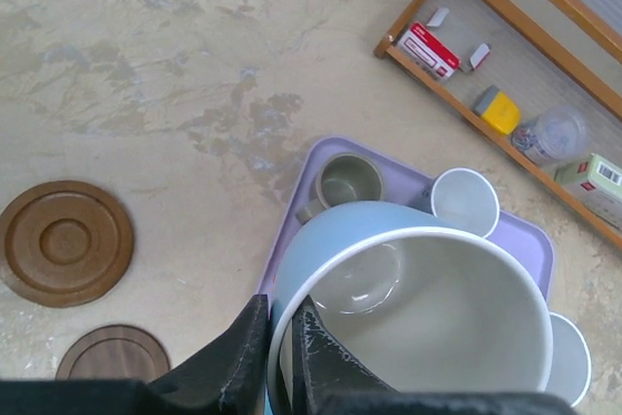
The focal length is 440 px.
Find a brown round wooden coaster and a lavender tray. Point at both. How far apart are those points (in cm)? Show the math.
Brown round wooden coaster: pixel (61, 245), depth ≈ 37.0 cm
Lavender tray: pixel (517, 237), depth ≈ 49.8 cm
Difference across the image ≈ 45.4 cm
Depth difference = 49.8 − 37.0 = 12.8 cm
Distance = √(difference across the image² + depth difference²) = √(45.4² + 12.8²) = 47.2 cm
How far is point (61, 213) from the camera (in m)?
0.37
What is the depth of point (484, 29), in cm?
54.7
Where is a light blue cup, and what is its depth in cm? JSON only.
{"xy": [463, 310], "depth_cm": 17.0}
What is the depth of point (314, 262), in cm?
12.1
